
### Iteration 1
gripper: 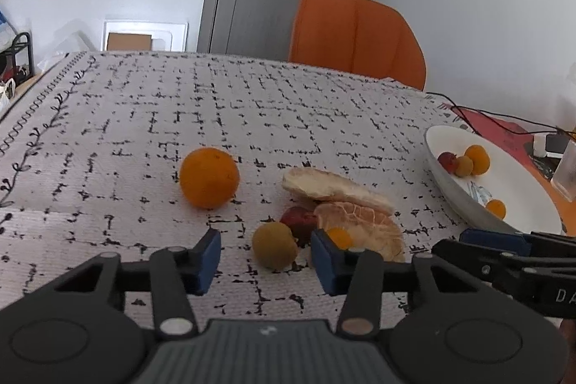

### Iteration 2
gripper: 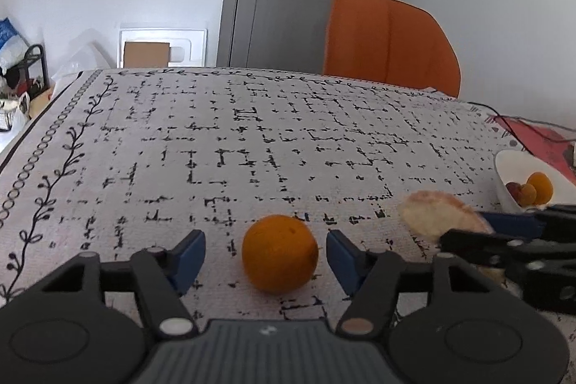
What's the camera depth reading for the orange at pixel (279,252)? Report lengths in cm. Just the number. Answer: 14.5
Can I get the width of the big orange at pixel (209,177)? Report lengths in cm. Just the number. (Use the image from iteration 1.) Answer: 4.0
